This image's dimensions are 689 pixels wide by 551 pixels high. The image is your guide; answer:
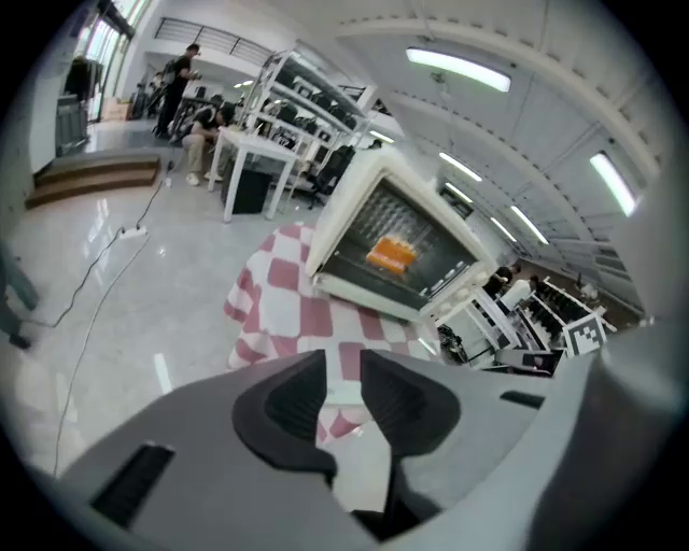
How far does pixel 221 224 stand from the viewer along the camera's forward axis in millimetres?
1268

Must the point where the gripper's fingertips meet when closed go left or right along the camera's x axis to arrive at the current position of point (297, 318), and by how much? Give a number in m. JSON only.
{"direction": "left", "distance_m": 0.084}

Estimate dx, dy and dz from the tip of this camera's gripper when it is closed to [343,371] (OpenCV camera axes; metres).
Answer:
(-0.005, 0.108, 0.131)

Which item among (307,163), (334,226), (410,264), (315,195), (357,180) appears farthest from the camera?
(315,195)

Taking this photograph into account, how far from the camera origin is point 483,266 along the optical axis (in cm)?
32.5

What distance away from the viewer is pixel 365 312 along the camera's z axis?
369 millimetres

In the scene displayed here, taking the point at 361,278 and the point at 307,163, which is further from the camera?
the point at 307,163

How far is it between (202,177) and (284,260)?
2482 millimetres

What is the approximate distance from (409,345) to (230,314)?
18.83 inches

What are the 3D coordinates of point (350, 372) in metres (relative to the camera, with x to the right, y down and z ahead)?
(0.014, 0.166, 0.245)

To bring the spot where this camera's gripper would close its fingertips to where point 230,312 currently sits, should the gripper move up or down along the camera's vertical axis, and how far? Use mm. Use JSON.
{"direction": "down", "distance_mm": 53}

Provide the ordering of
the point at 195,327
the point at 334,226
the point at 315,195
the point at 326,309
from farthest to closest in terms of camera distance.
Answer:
the point at 315,195
the point at 195,327
the point at 326,309
the point at 334,226

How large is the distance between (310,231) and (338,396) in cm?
43.5

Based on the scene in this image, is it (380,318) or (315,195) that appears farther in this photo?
(315,195)

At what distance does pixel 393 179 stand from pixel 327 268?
0.201 m

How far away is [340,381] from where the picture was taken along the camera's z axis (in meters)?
0.226

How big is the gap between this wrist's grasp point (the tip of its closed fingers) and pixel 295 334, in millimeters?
165

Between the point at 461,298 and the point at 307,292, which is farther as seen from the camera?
the point at 461,298

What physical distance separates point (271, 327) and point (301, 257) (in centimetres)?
19.6

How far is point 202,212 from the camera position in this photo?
48.59 inches

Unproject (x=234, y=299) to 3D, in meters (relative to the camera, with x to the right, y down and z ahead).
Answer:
(-0.274, 0.067, 0.364)

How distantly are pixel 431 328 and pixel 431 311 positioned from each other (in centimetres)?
10.0

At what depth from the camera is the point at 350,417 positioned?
0.748 feet

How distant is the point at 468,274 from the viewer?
34.5 centimetres

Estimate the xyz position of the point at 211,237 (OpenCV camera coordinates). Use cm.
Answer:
(-108.4, -30.2, 111.5)

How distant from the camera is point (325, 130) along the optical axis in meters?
2.202

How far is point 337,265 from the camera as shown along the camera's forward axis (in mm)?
323
